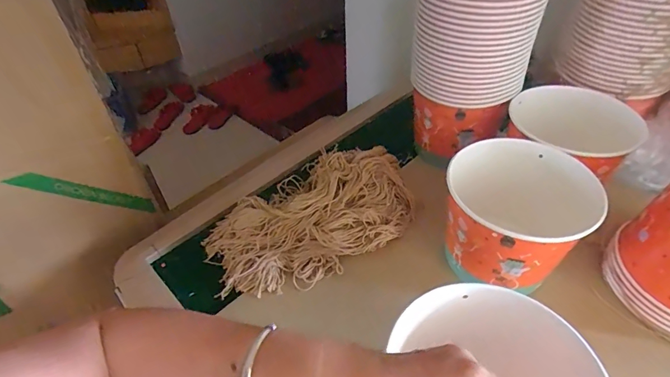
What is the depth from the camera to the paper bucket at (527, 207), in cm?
46.8
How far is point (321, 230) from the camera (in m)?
0.527
